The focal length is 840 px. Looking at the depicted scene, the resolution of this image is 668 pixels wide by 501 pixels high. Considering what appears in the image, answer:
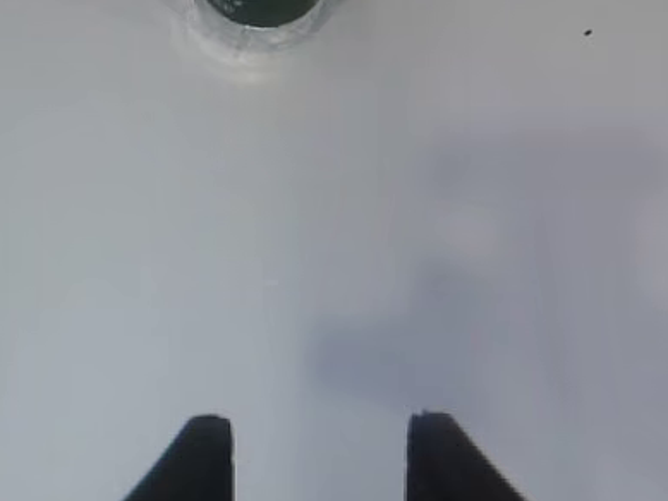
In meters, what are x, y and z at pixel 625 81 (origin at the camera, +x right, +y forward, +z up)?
(0.141, 0.417, 0.082)

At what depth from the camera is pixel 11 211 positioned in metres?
0.347

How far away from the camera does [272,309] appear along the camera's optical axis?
35.4cm

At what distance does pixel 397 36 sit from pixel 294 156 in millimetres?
81

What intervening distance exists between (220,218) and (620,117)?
19.8 cm

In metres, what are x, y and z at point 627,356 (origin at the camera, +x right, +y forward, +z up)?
(0.128, 0.375, -0.046)

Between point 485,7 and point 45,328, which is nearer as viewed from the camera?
point 45,328

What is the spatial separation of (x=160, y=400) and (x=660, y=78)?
28.3 cm

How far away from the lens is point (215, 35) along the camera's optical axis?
1.240 feet

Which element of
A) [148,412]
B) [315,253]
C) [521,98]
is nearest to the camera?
[148,412]

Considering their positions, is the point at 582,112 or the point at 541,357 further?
the point at 582,112

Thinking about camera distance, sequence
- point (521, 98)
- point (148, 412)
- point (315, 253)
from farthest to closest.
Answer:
1. point (521, 98)
2. point (315, 253)
3. point (148, 412)

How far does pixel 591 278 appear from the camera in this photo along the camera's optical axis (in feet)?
1.257

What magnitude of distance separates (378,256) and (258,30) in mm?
111

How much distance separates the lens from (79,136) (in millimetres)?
361

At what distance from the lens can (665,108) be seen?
0.416 meters

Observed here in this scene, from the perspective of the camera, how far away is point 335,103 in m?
0.387

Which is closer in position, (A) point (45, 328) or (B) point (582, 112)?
(A) point (45, 328)

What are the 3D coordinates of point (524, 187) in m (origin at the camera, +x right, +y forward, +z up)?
(0.087, 0.391, 0.029)

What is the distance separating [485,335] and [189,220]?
0.136 m

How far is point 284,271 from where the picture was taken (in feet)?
1.179

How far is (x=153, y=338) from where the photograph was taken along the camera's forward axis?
34.2 centimetres

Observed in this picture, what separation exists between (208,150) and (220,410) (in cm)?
11.4
